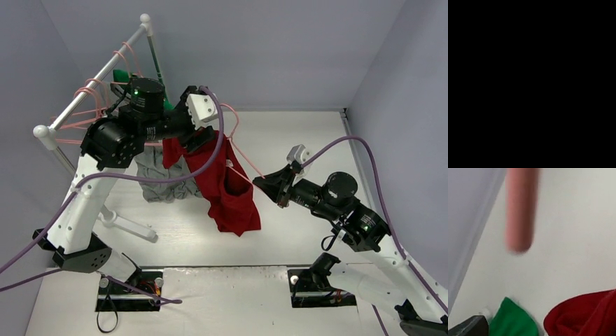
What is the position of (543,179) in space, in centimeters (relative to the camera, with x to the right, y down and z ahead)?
(2.8, -15.9, 74.5)

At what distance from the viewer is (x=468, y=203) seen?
76.9cm

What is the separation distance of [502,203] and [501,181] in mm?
60

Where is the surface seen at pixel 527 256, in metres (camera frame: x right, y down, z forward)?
(-0.008, 0.010, 0.695)

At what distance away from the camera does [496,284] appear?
70.9cm

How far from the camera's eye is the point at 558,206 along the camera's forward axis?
0.701 m

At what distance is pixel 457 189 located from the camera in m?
0.738

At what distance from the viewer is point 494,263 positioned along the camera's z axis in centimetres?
73.0

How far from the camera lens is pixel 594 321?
0.131 meters

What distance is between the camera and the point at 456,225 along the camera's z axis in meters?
0.756

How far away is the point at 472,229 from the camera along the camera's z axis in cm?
78.9

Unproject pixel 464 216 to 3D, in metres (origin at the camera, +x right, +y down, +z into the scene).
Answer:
(-0.153, -0.079, 0.768)

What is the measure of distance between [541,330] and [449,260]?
0.282 metres

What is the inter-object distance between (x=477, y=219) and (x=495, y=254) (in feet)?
0.361

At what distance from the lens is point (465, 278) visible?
757 millimetres

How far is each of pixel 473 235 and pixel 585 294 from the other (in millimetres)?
326

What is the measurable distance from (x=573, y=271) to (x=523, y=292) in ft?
0.374
